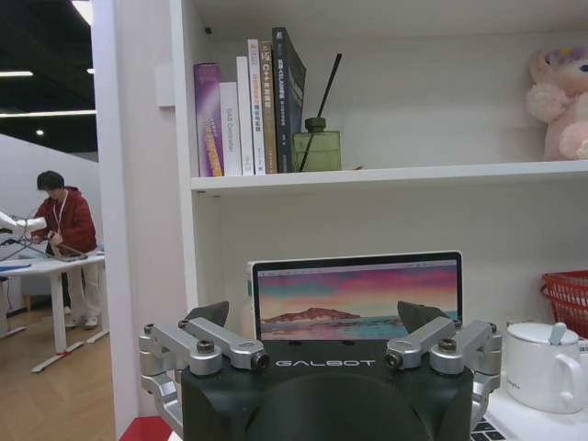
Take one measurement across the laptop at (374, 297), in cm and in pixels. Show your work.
Real size ≈ 30.0 cm
Opposite edges: (254, 304), (461, 293)
Apparent size = √((461 - 254)² + (304 - 293)²) = 207 px
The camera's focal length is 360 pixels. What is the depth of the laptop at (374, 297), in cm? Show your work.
Depth = focal length · real size / apparent size = 360 · 30.0 / 207 = 52.2 cm
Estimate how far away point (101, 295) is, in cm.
352.3
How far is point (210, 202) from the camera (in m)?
0.725
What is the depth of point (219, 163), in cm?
63.2
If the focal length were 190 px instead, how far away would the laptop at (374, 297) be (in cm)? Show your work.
Depth = focal length · real size / apparent size = 190 · 30.0 / 207 = 27.5 cm
